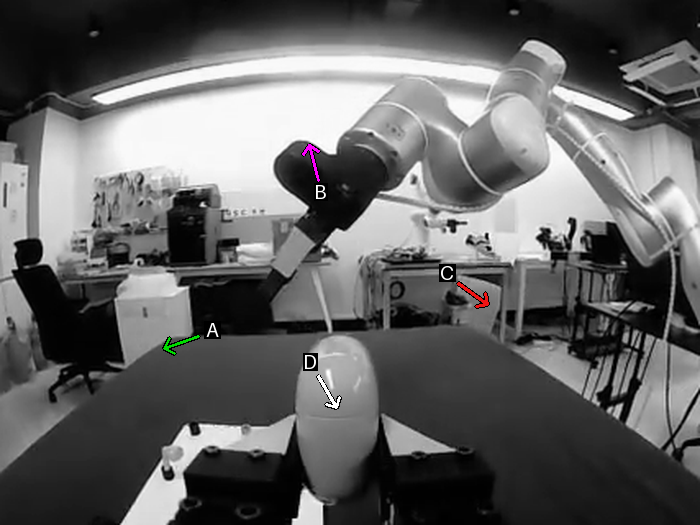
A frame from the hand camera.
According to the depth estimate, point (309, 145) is 0.4 m from the camera.
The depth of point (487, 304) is 2.7 m.
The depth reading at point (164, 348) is 0.6 m.
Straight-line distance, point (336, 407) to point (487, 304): 2.9 m.
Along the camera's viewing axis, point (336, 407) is 0.1 m out.
